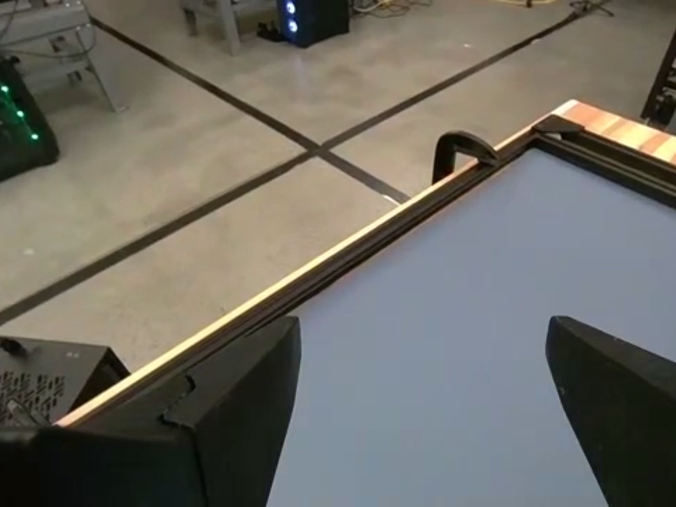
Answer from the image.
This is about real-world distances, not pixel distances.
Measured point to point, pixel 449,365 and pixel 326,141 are 194 cm apart.
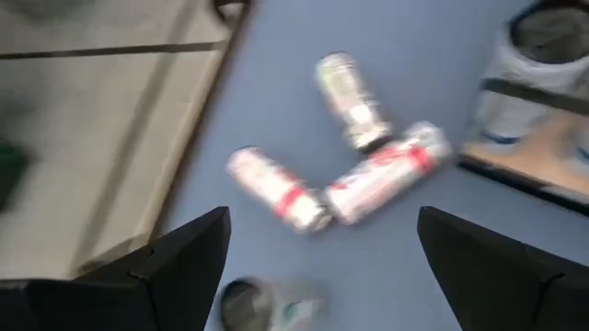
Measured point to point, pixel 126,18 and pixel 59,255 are 176 cm apart.
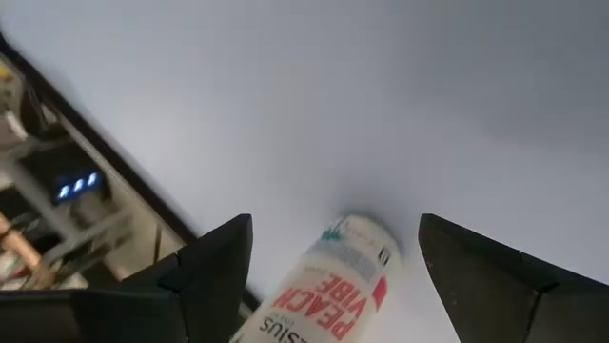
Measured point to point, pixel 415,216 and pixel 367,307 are 6 cm apart.
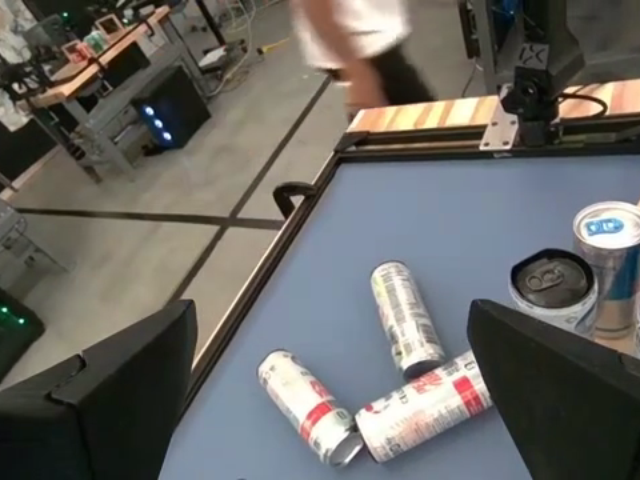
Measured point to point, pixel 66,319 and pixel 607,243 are 253 cm apart.
